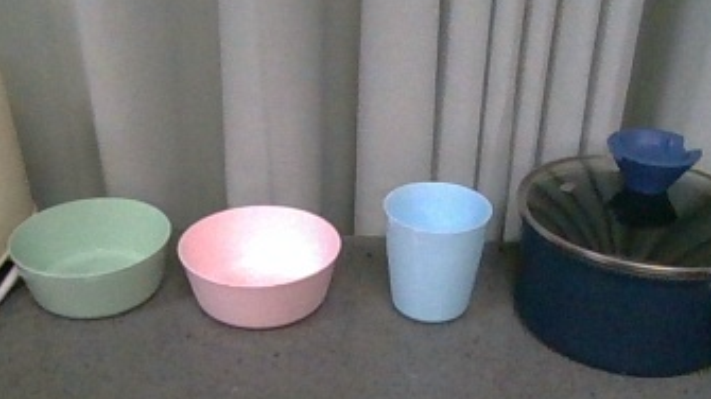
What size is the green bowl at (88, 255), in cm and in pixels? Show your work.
Real size ≈ 11.2 cm
Edges: (11, 257), (164, 257)
Size in pixels = 164 − 11 = 153 px
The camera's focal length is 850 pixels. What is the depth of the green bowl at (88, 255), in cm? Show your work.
Depth = focal length × real size ÷ size in pixels = 850 × 11.2 ÷ 153 = 62.2 cm
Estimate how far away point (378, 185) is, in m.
0.703
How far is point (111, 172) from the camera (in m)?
0.709
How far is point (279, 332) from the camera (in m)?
0.604
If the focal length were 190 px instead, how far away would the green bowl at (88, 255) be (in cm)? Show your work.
Depth = focal length × real size ÷ size in pixels = 190 × 11.2 ÷ 153 = 13.9 cm
